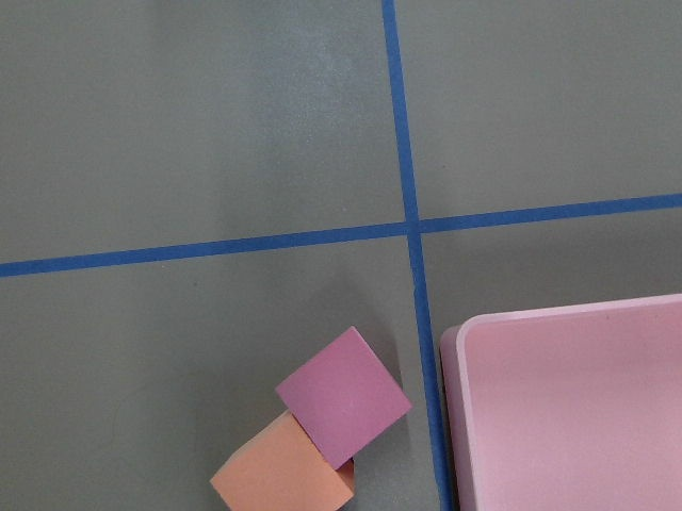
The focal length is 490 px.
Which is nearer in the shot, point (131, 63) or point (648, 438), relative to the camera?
point (648, 438)

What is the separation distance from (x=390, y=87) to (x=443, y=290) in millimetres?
162

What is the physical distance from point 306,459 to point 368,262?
144mm

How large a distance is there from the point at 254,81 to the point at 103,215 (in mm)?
155

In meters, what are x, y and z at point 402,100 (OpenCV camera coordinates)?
(0.047, -0.119, 0.383)

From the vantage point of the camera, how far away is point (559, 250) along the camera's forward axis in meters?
0.37

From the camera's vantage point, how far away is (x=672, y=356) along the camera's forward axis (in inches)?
14.08

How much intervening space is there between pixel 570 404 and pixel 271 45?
1.160ft

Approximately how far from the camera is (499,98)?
382mm

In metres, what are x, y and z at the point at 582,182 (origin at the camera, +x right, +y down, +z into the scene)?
(0.183, -0.054, 0.373)

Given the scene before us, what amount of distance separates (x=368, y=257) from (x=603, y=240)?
0.582ft

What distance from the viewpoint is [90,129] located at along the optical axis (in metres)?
0.38

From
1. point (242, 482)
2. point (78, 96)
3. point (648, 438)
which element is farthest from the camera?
point (78, 96)

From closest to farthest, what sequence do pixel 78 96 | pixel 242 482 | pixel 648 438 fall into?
pixel 242 482, pixel 648 438, pixel 78 96

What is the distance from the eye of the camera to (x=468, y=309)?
1.197 ft

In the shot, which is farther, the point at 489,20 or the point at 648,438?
the point at 489,20

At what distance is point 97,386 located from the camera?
14.10 inches

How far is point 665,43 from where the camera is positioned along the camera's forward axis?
0.39 m

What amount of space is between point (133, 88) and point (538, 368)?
0.37m

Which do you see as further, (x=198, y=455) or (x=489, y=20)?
(x=489, y=20)

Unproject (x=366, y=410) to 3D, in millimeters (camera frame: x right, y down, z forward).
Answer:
(15, 95, 297)

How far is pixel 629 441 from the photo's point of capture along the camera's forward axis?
351 millimetres

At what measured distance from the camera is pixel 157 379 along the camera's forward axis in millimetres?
359
